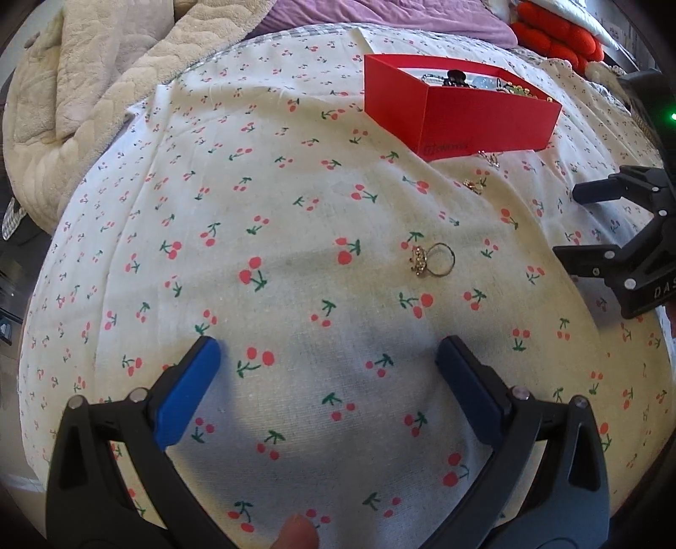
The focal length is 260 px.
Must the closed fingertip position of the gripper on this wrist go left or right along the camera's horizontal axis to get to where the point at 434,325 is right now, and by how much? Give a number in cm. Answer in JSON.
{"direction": "right", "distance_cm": 4.6}

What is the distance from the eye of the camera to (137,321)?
119 mm

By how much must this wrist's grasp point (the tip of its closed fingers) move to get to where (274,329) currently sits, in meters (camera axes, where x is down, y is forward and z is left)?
(-0.008, -0.023, 0.022)

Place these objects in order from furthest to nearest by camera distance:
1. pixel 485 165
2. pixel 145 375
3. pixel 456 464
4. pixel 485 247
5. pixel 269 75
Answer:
pixel 269 75, pixel 485 165, pixel 485 247, pixel 145 375, pixel 456 464

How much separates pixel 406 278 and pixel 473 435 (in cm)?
7.7

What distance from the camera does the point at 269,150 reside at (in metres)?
0.174

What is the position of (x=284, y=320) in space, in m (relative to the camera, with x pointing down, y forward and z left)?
(0.023, 0.109, 0.018)

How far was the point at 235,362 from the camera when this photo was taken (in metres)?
0.101

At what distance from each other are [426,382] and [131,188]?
299 mm

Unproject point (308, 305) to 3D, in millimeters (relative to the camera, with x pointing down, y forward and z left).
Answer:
(17, 112, 8)

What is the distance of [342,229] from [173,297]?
0.098 metres

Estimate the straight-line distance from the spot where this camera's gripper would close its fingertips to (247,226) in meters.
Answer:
0.073

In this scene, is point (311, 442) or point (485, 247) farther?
point (485, 247)

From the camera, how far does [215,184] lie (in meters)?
0.164

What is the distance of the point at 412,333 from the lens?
3.97 inches

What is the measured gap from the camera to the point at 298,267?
12.3cm

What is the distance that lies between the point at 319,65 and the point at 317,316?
12.81 inches

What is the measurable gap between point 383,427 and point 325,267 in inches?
2.95

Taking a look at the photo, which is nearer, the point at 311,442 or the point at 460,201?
the point at 311,442

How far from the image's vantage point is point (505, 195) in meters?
0.140

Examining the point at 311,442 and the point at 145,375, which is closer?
the point at 311,442

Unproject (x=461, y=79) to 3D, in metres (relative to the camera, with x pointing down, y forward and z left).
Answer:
(-0.145, 0.143, -0.105)

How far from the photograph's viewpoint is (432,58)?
6.63 inches

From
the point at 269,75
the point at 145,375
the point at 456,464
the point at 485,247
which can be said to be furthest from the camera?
the point at 269,75

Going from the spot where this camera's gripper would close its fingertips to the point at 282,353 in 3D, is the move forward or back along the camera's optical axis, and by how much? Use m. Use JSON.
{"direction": "back", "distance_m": 0.029}

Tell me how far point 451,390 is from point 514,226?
0.354 ft

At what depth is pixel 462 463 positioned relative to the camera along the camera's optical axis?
0.068 metres
